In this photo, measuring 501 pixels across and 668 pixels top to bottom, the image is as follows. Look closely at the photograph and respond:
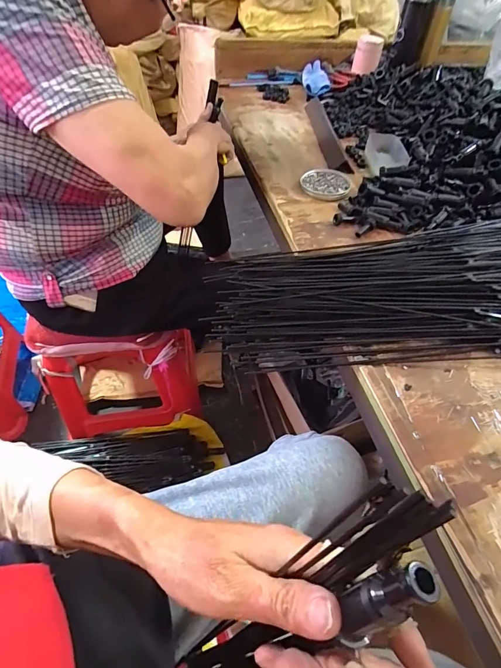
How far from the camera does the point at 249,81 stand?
98.0 centimetres

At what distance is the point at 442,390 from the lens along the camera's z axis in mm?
417

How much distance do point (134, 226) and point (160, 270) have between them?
0.306 feet

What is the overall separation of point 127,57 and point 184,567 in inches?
83.02

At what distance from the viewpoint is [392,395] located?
0.41 meters

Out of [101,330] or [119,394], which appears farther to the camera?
[119,394]

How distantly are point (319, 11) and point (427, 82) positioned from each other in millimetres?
1092

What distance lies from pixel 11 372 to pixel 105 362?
0.28 metres

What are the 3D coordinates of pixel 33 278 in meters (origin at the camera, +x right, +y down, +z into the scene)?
(-0.380, -0.098, 0.652)

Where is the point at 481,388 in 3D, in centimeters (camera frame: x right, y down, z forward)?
(26.1, 6.1, 42.0)

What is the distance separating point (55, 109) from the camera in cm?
45.7

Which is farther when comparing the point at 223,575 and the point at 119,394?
the point at 119,394

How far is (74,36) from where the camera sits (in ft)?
1.44

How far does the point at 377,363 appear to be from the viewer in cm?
43.6

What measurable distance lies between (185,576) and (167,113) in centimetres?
229.6

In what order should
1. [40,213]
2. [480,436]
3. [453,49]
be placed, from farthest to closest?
[453,49] > [40,213] > [480,436]

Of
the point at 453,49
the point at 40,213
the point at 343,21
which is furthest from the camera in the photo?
the point at 343,21

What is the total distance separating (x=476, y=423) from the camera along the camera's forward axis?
393 mm

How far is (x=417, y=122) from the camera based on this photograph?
0.79 metres

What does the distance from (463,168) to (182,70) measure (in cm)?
157.4

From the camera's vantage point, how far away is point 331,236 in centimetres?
58.5

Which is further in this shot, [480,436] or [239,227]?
[239,227]

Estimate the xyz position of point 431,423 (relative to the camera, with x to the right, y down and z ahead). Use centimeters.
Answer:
(19.1, 9.5, 39.2)
